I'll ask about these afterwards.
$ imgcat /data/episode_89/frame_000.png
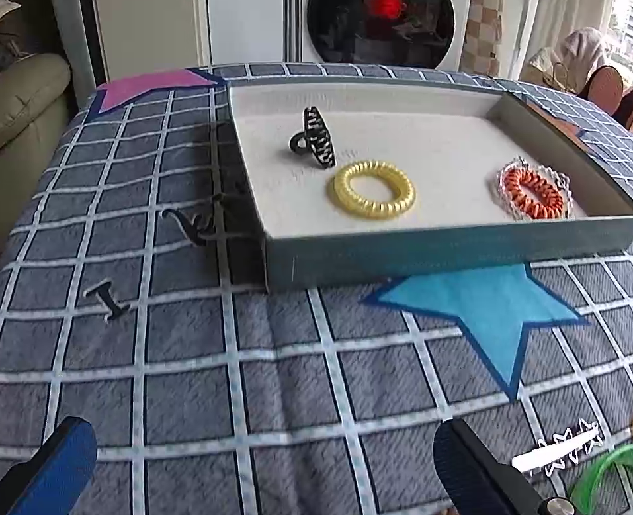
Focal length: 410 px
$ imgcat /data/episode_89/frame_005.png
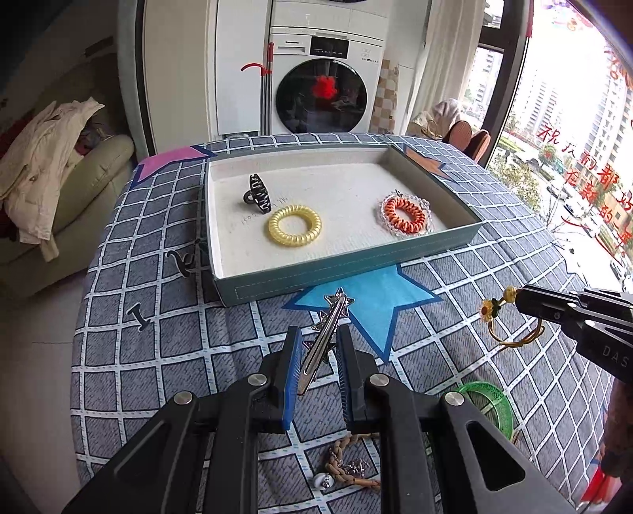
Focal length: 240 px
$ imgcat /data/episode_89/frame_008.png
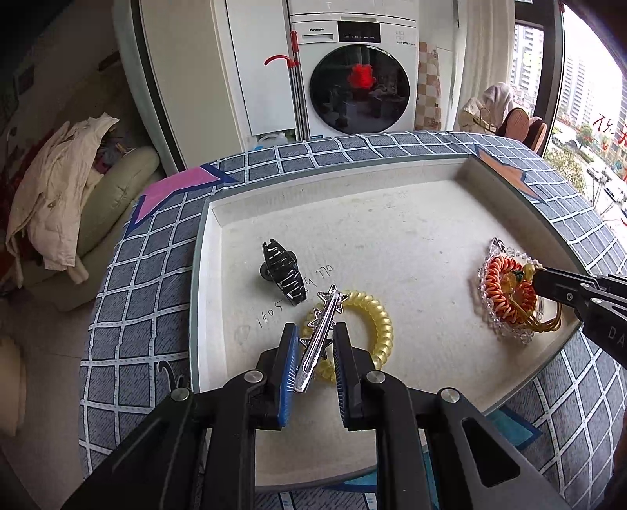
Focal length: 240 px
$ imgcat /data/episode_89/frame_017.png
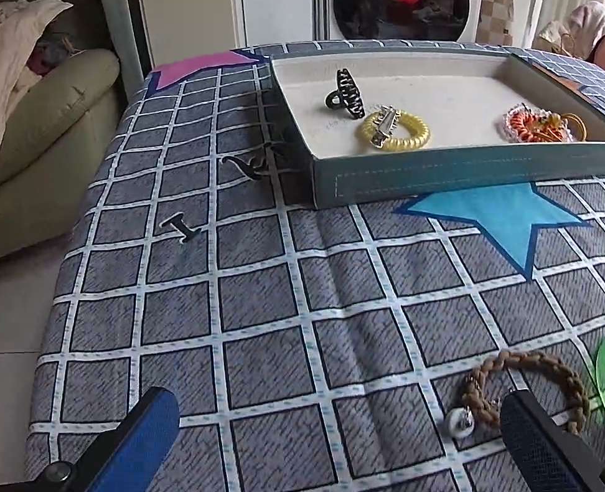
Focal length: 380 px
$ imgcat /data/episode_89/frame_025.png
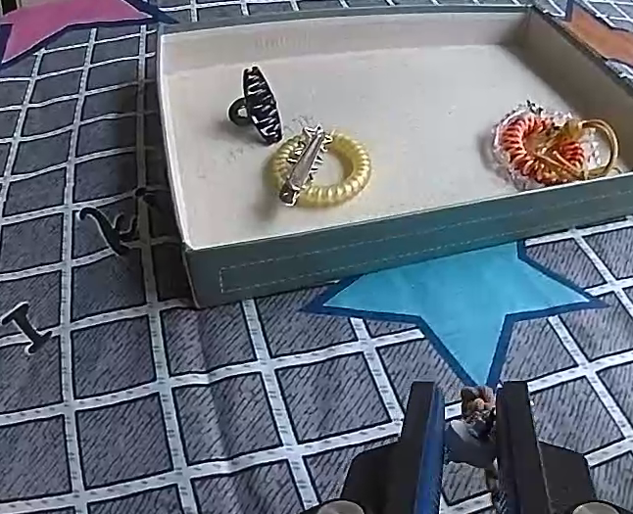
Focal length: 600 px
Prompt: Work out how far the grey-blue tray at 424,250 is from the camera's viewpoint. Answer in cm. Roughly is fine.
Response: 28

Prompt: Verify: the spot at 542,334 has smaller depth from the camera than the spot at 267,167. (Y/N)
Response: Y

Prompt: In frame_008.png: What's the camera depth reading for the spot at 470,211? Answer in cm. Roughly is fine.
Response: 20

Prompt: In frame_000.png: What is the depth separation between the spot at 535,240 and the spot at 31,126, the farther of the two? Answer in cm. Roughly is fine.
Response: 47

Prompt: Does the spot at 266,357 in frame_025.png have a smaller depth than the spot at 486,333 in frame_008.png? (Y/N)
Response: N

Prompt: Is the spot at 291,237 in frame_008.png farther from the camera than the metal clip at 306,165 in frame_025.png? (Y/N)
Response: N

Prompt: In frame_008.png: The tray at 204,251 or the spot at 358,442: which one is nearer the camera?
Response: spot at 358,442

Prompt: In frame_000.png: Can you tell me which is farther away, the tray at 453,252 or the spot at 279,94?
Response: spot at 279,94

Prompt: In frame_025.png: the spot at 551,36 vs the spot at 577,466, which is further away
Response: spot at 551,36

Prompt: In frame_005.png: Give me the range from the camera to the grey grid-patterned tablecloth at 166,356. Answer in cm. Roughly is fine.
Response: 15

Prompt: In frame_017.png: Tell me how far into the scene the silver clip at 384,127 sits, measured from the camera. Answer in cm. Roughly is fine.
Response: 27

